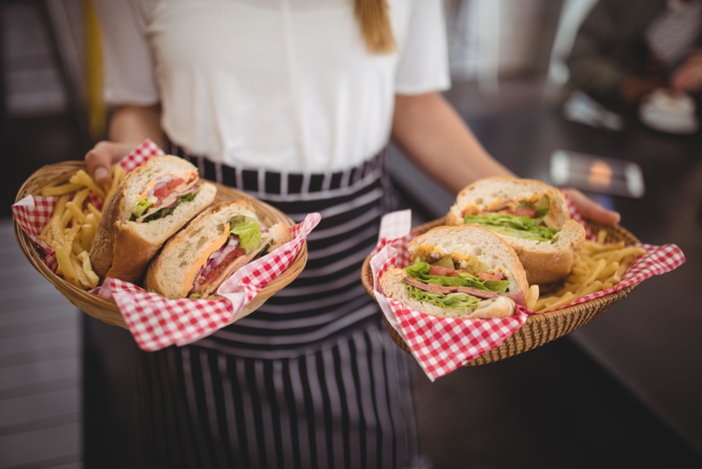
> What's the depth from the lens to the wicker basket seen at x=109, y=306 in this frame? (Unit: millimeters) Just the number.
402
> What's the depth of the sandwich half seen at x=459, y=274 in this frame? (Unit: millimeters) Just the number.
440
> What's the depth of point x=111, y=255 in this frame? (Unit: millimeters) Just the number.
444
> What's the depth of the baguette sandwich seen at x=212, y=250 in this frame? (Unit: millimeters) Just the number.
441
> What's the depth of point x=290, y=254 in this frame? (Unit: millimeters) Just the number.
449
